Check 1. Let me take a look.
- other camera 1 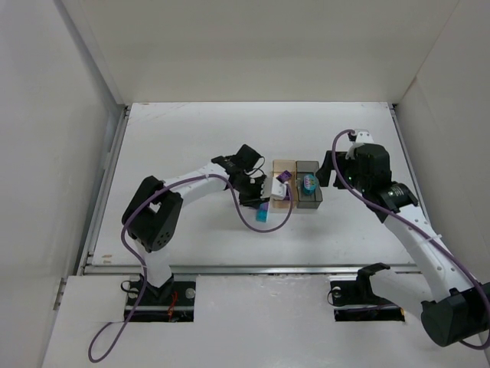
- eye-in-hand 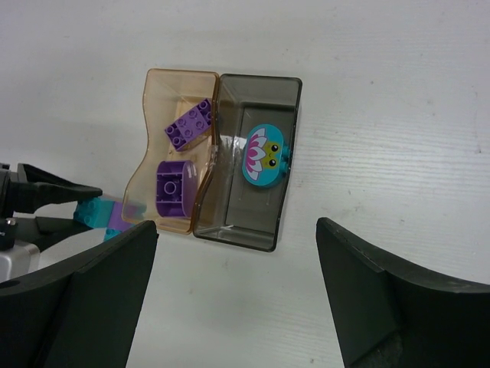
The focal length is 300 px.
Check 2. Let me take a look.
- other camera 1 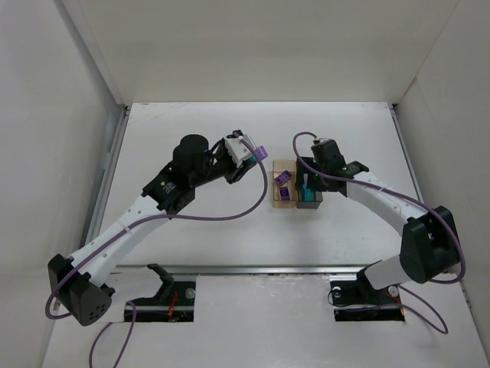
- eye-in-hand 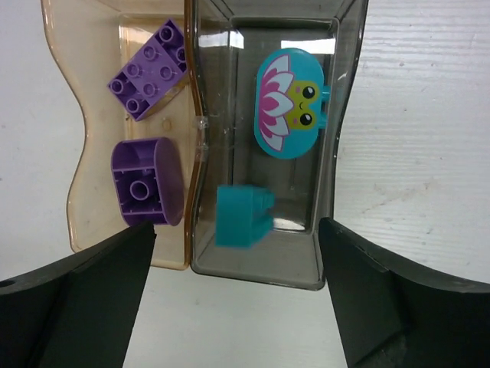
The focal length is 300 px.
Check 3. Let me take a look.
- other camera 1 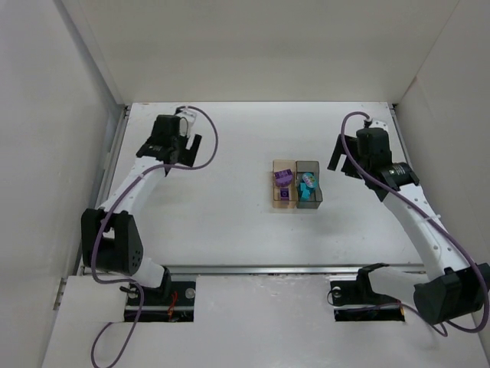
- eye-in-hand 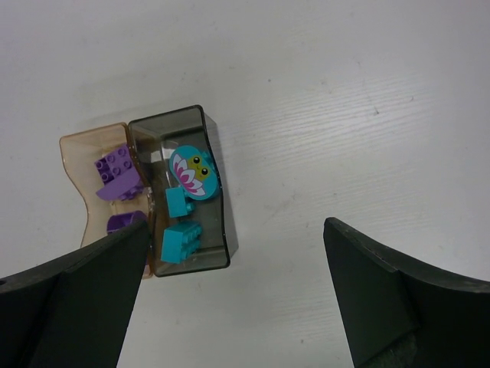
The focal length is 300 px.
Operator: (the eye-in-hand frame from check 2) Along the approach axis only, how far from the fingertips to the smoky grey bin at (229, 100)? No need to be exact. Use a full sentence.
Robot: The approach-axis offset between the TCP and the smoky grey bin at (229, 100) is 10 cm.
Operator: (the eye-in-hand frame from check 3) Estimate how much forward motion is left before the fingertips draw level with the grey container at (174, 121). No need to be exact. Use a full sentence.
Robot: Only counting the approach direction, the grey container at (174, 121) is forward of the fingertip plane by 18 cm.
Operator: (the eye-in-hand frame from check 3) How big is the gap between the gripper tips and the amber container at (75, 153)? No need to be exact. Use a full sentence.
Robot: The amber container at (75, 153) sits 27 cm from the gripper's fingertips.
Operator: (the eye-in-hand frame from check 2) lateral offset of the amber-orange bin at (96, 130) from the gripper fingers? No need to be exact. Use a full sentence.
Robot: Lining my fingers up with the amber-orange bin at (96, 130) takes a sideways move of 9 cm to the left.
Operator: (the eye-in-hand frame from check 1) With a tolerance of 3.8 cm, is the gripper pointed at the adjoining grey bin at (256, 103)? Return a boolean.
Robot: false
